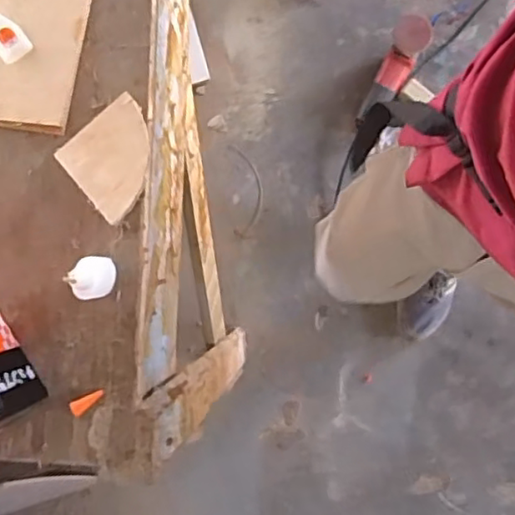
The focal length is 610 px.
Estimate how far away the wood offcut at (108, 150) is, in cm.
63.2
